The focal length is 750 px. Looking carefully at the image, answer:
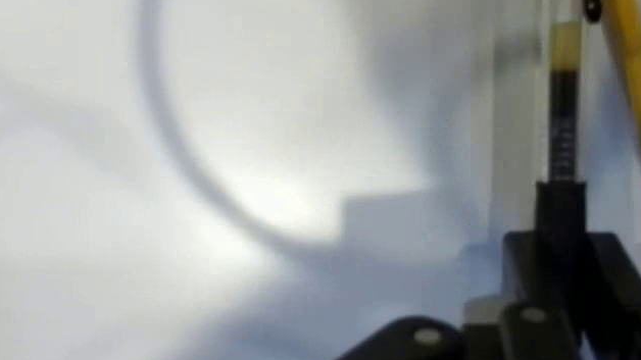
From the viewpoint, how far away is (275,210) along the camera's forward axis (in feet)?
0.639

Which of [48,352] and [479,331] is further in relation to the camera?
[48,352]

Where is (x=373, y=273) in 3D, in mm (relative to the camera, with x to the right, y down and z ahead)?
(14, 25, 195)

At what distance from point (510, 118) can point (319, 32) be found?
0.172 ft

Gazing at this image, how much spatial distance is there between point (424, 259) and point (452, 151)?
29 millimetres

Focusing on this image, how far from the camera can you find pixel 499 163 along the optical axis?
0.617 ft

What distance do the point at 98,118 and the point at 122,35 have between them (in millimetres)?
21

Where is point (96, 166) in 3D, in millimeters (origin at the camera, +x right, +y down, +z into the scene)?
(-55, -3, 196)

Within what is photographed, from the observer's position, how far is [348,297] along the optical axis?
0.196m

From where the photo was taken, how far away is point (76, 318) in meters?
0.203

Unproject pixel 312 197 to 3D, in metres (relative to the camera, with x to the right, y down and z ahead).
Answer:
(-0.002, 0.005, 0.193)

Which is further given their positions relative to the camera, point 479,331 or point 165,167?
point 165,167

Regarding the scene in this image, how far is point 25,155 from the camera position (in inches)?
7.77

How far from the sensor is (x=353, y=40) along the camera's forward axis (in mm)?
187

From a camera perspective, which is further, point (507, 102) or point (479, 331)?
point (507, 102)

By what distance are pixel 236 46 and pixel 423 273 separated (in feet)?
0.244

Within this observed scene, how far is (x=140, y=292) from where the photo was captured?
200 millimetres

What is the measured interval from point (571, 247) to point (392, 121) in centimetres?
5.8

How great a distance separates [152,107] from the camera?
19.3 cm

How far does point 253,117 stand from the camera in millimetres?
192
